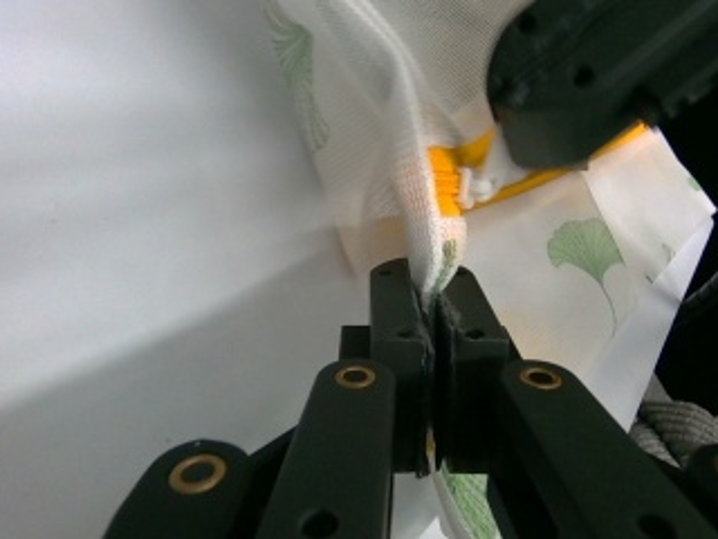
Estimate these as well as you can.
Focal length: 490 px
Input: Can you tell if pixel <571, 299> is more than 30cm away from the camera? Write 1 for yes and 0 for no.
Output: 0
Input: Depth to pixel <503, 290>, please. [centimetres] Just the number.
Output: 17.8
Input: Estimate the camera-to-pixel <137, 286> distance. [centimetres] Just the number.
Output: 10.4
